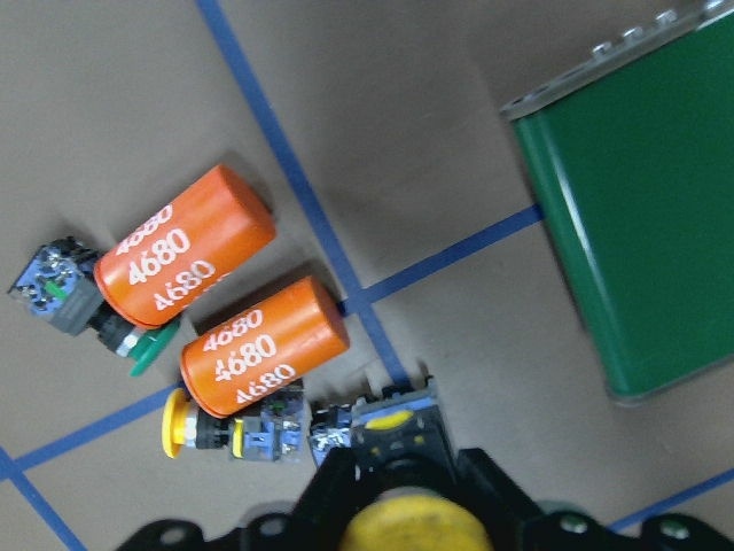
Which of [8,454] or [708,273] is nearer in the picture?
[708,273]

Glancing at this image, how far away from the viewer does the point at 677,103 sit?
222 mm

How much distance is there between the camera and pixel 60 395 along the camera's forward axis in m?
0.315

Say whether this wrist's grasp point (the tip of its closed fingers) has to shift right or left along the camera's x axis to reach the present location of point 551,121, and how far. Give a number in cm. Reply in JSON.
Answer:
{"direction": "right", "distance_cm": 6.3}

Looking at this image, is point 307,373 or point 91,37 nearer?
point 91,37

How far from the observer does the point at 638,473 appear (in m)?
0.365

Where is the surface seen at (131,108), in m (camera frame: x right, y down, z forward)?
(-0.123, -0.085, 0.272)

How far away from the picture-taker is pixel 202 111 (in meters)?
0.275

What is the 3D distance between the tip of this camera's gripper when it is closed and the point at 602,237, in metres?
0.141

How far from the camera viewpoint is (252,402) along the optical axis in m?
0.290

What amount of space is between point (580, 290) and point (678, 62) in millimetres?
104

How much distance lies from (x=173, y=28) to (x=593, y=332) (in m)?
0.256

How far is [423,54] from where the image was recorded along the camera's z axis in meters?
0.274

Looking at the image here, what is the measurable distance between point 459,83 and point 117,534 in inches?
13.83

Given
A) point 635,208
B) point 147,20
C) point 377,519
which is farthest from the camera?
point 147,20

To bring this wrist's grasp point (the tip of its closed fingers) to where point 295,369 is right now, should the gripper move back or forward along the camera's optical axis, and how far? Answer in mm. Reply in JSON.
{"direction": "forward", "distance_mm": 115}

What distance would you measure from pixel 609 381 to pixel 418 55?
0.635 ft

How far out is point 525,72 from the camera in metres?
0.280

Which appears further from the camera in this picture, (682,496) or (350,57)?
(682,496)

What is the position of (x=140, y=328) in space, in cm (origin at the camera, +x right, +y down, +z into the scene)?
(-12.1, 2.8, 27.7)

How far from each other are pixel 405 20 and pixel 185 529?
249 millimetres

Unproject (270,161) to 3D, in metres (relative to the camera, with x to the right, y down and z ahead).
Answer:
(-0.055, -0.061, 0.285)

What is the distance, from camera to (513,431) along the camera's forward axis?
0.346 m

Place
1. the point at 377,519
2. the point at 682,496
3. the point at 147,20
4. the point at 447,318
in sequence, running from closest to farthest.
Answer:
1. the point at 377,519
2. the point at 147,20
3. the point at 447,318
4. the point at 682,496

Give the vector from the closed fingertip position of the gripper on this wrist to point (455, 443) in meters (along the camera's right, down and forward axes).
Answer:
(0.043, 0.052, 0.186)

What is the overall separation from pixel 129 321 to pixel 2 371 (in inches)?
3.92

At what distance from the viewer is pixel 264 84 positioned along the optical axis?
0.897ft
